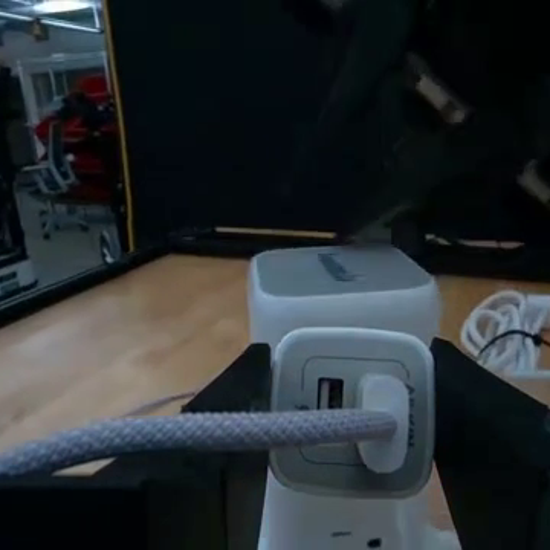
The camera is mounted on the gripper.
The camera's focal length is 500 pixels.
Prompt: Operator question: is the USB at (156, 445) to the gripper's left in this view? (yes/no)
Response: yes

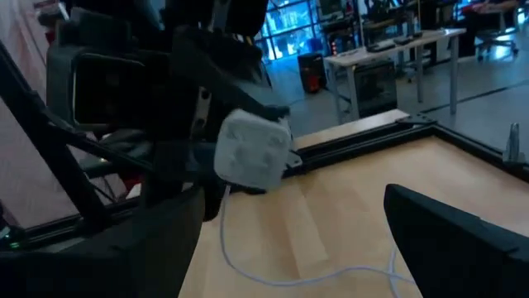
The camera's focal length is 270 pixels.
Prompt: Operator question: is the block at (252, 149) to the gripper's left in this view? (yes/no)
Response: yes

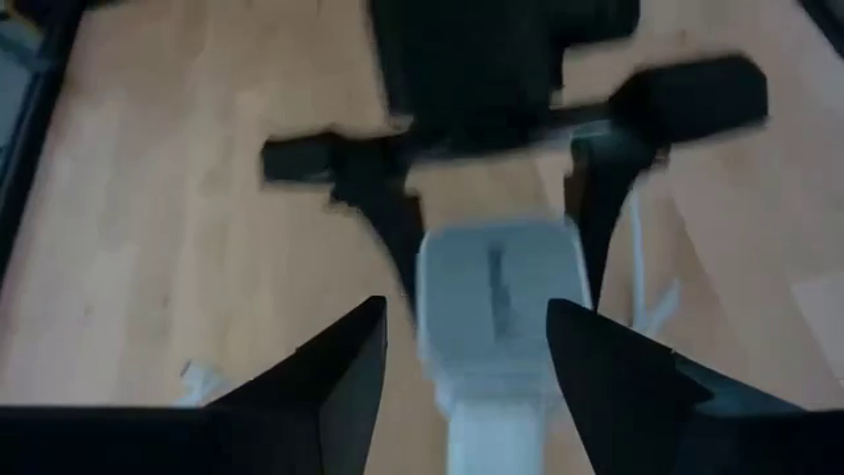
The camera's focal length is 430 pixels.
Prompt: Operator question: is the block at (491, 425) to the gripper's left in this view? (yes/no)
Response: no

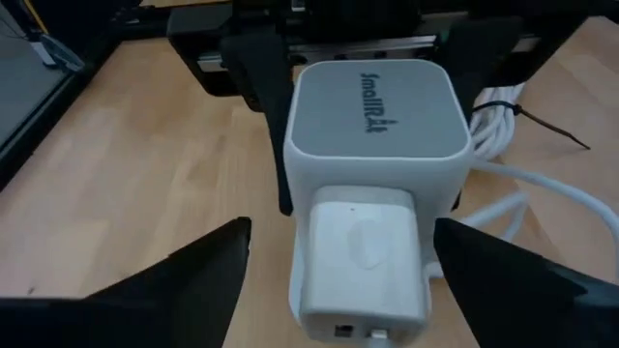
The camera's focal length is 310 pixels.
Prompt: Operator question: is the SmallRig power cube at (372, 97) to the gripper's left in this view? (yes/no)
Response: no

